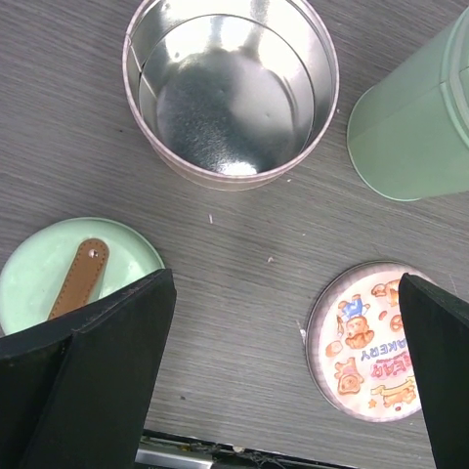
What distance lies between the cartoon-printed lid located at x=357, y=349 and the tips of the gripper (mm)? 185 millimeters
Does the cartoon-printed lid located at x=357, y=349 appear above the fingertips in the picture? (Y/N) N
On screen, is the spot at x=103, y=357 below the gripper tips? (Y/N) Y
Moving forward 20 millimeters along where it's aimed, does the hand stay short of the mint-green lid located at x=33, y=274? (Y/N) Y
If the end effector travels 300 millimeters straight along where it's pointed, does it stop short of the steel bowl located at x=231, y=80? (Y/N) N
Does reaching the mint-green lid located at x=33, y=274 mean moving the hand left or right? left
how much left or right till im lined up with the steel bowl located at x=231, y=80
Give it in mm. 46 millimeters to the left
